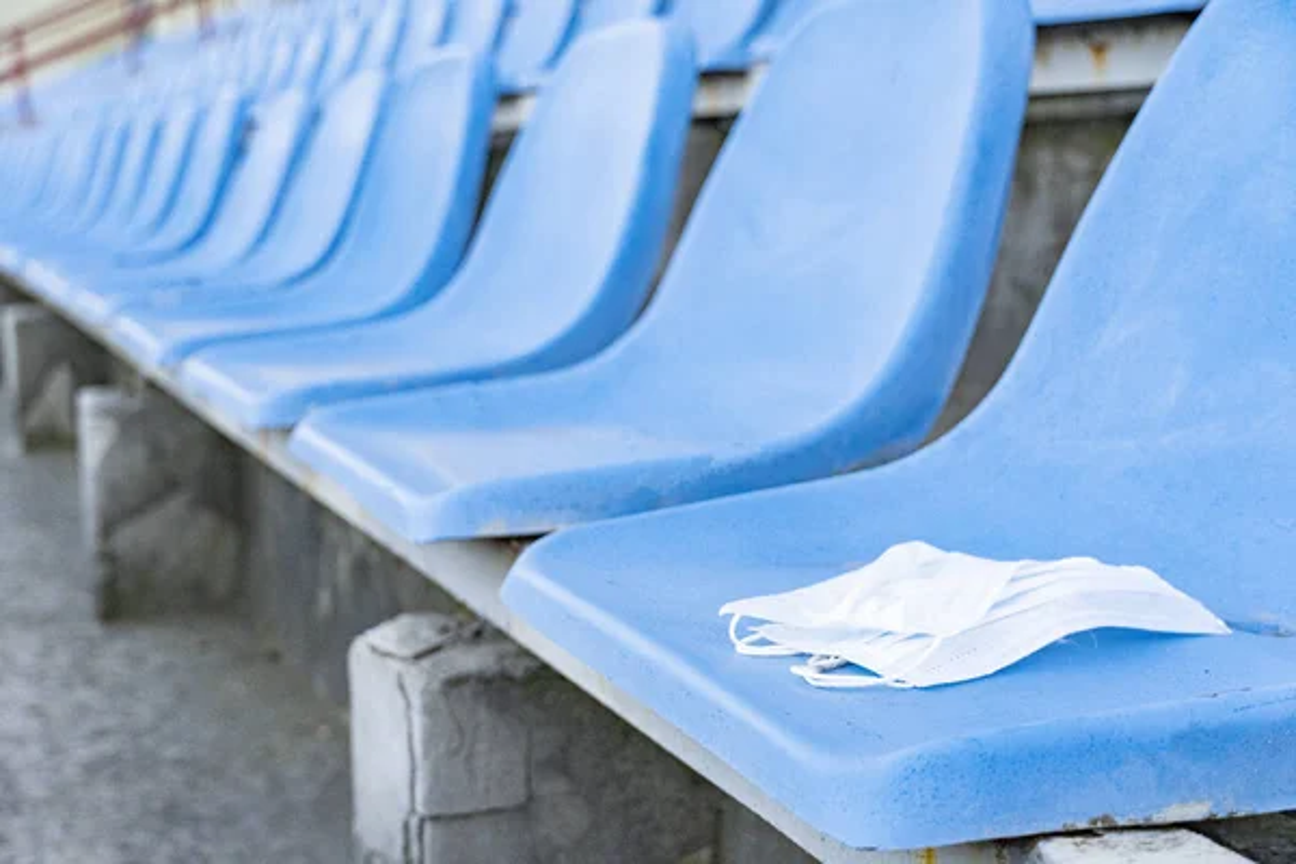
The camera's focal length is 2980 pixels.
What's the distance to the white medical face mask at (x=986, y=638) from the camera position (meters)?
1.11 m.

Distance of the blue stadium seat at (x=519, y=247) from the lens (meters)?
2.05 m.

